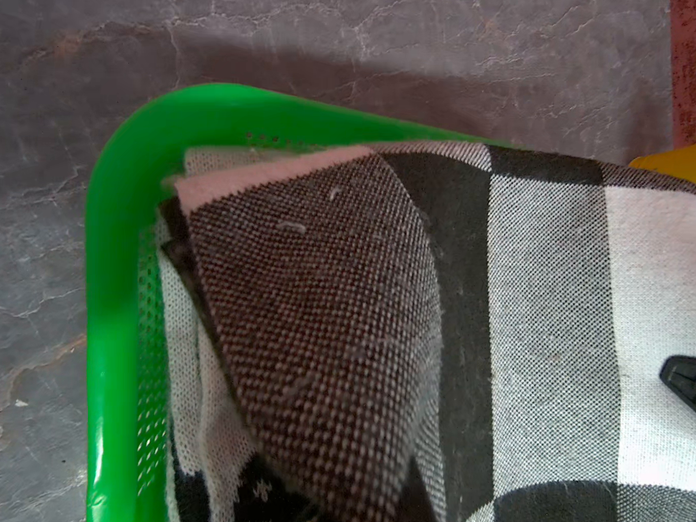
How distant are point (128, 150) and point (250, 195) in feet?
0.264

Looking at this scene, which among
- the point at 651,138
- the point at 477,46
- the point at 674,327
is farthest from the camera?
the point at 651,138

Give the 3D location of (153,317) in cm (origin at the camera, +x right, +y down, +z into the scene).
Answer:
(-9.3, 2.6, 17.4)

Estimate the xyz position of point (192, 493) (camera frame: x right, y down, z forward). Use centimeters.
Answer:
(-6.8, 9.7, 15.6)

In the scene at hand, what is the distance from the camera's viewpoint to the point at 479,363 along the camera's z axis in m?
0.192

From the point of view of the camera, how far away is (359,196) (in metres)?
0.132

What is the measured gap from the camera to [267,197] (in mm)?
127

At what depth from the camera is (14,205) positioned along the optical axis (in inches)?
9.10

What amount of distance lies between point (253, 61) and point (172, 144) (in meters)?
0.139

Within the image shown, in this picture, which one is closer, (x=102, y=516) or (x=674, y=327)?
(x=102, y=516)

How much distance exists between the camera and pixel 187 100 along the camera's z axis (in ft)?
0.571

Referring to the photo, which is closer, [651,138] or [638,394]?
[638,394]

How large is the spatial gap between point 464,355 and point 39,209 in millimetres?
276

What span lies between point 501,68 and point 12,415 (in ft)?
1.617

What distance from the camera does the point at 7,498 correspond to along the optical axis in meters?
0.232

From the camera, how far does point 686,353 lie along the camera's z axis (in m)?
0.187

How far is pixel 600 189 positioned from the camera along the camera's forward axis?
203mm

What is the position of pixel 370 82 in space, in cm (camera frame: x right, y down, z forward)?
(2.1, -15.0, 31.2)

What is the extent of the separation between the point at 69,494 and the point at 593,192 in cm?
38.7

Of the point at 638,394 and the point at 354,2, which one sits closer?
the point at 638,394

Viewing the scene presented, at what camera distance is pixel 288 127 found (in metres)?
0.194

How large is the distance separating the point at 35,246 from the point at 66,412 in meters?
0.103

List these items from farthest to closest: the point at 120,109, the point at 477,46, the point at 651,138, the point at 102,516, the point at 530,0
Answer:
the point at 651,138
the point at 530,0
the point at 477,46
the point at 120,109
the point at 102,516
